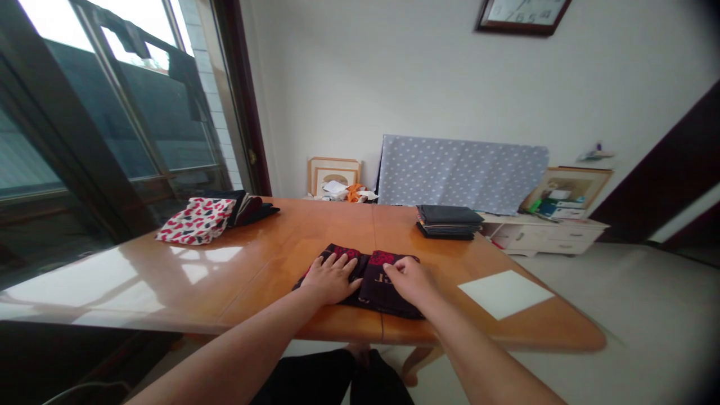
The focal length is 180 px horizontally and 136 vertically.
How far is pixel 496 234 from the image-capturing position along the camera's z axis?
1.738 m

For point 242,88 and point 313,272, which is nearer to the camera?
point 313,272

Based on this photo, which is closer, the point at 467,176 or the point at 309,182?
the point at 467,176

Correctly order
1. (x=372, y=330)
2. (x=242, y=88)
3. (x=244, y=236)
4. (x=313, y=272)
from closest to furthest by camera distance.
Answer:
(x=372, y=330), (x=313, y=272), (x=244, y=236), (x=242, y=88)

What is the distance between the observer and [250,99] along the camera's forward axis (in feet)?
3.858

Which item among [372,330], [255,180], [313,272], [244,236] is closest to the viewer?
[372,330]

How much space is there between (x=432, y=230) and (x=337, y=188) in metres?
1.096

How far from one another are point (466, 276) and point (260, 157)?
1610 mm

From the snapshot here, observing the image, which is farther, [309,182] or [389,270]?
[309,182]

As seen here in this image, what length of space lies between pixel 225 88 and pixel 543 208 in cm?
287.0

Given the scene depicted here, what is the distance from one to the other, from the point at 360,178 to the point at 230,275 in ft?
4.596

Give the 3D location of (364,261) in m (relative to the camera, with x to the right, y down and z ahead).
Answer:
(0.008, 0.194, 0.486)

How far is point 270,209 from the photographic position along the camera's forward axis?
2.627 ft

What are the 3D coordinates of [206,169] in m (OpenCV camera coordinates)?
(-1.518, -0.494, 1.754)

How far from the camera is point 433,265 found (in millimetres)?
514

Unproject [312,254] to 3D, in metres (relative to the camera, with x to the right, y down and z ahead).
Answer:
(-0.149, 0.188, 0.543)

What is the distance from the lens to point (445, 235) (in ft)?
2.196

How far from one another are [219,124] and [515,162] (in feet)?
7.451

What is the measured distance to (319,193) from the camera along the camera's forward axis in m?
1.747

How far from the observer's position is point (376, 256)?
0.492 m

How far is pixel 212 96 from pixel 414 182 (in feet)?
5.290

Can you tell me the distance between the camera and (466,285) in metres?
0.445

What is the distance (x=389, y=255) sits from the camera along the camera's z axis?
495 millimetres
